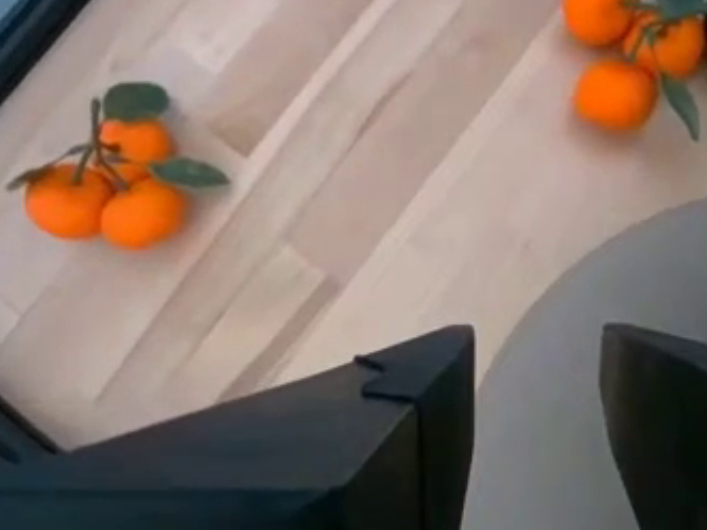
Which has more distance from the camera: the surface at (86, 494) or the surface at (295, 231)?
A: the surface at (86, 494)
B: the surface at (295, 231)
B: the surface at (295, 231)
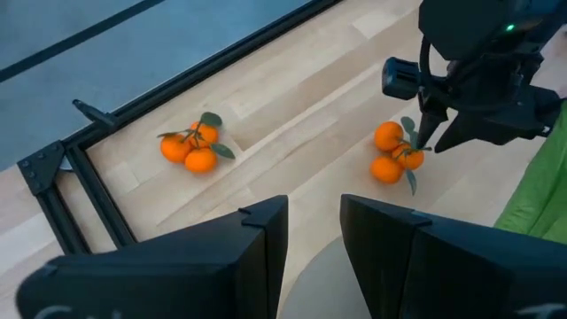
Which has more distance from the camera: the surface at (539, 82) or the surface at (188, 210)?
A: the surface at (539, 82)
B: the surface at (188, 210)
A: the surface at (539, 82)
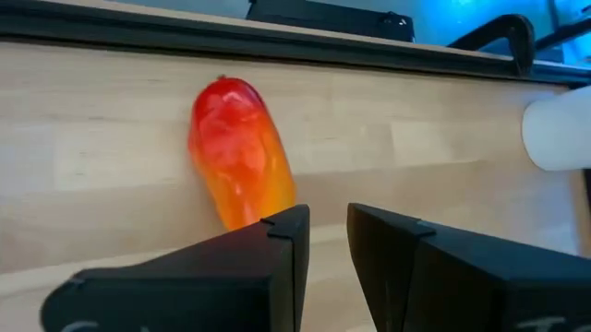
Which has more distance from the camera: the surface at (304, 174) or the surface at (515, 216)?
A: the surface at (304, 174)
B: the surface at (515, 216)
B: the surface at (515, 216)
